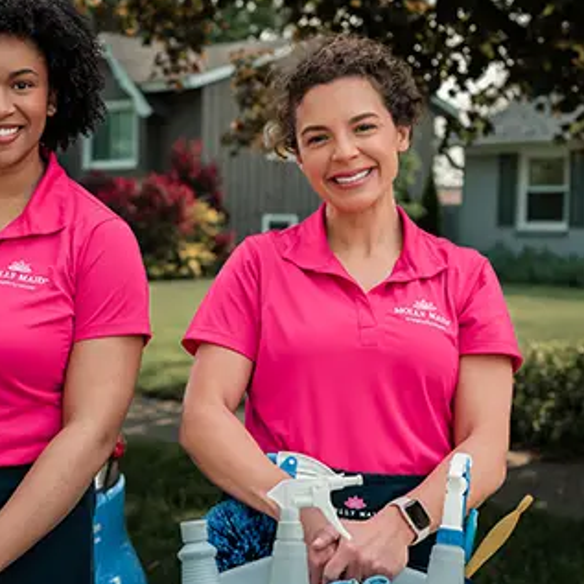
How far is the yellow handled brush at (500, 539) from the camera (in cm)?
203.3
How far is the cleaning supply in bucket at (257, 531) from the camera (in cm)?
225.6
